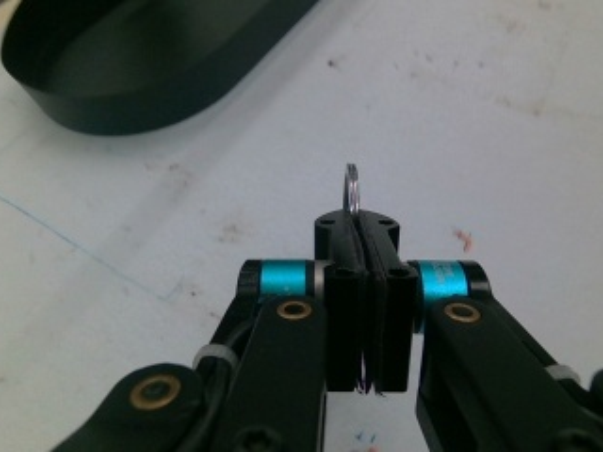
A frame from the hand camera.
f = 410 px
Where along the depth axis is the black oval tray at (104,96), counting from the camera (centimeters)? Looks like 21.1 centimeters.
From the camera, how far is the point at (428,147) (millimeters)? It's about 210 millimeters away.
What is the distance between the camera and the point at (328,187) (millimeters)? Roughly 203 millimeters from the viewpoint.
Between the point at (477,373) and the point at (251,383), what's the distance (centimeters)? Straight line: 3.2 centimeters.
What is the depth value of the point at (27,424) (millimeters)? Depth: 161 millimeters.
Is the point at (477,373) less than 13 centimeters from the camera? Yes
